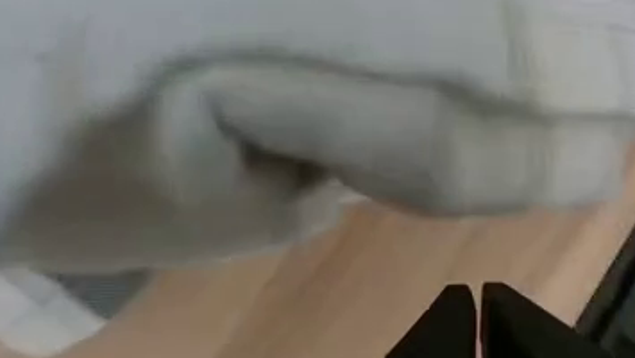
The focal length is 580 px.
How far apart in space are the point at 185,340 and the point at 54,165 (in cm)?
6.5

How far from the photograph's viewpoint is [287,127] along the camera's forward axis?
0.113 metres

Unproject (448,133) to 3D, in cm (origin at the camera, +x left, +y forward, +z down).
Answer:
(-2.5, 10.9, -0.9)

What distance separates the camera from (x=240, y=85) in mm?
115

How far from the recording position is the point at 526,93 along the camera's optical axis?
10.8cm

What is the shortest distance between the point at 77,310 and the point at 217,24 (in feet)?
0.280

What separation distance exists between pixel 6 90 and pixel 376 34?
74 mm

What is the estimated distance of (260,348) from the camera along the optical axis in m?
0.171

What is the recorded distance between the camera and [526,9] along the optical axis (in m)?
0.112

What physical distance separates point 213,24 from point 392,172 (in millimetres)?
45

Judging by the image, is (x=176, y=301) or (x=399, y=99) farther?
(x=176, y=301)

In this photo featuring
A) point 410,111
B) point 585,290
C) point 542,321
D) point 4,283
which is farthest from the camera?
point 585,290

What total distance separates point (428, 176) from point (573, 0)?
0.156ft

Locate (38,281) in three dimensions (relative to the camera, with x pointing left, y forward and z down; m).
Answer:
(0.067, 0.151, 0.025)

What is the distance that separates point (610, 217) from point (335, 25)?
0.459 feet

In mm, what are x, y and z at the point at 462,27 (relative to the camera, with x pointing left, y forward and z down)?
(-28, 110, -29)

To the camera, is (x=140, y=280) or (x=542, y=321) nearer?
(x=542, y=321)

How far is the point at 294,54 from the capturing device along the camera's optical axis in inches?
4.48

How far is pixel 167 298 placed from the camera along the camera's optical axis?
6.44 inches

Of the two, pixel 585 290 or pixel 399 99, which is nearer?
pixel 399 99

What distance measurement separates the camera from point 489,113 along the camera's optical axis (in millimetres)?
110

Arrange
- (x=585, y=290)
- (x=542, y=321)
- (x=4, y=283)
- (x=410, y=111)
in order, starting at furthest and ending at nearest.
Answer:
(x=585, y=290)
(x=4, y=283)
(x=410, y=111)
(x=542, y=321)

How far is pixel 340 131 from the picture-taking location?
11.1cm
